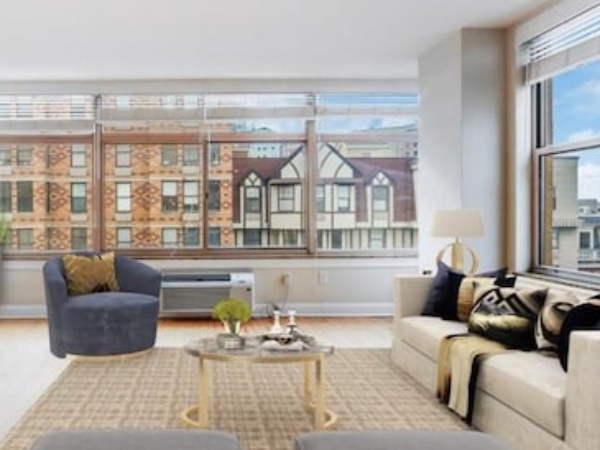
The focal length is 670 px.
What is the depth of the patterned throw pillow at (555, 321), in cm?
346.7
